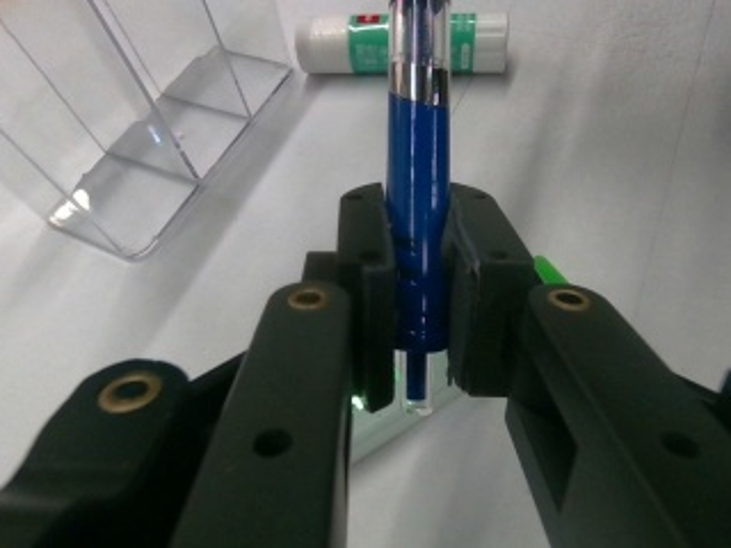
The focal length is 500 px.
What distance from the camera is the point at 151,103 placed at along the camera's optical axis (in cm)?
18.0

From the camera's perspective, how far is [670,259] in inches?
6.73

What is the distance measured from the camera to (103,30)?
0.153m

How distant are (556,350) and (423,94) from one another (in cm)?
4.9

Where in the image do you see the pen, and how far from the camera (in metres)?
[419, 192], 0.088 metres

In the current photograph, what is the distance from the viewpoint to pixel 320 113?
9.13 inches

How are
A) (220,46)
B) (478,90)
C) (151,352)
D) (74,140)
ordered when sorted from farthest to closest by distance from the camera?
(478,90) → (220,46) → (151,352) → (74,140)

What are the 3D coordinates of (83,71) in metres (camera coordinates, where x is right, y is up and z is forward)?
(-0.086, 0.062, 0.152)

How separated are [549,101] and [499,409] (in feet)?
0.464

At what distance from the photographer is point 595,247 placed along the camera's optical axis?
17.7 cm

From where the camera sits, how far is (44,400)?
174 millimetres

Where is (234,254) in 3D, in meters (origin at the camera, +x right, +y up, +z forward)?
(-0.051, 0.008, 0.196)

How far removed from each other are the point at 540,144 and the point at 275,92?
0.420 feet

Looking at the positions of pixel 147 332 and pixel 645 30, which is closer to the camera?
pixel 147 332

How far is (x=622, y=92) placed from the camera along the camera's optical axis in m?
0.215

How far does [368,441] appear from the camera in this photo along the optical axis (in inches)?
5.75

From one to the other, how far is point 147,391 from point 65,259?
0.173 meters

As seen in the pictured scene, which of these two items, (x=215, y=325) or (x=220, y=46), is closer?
(x=215, y=325)

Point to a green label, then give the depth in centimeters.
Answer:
[371, 46], 22.2 centimeters
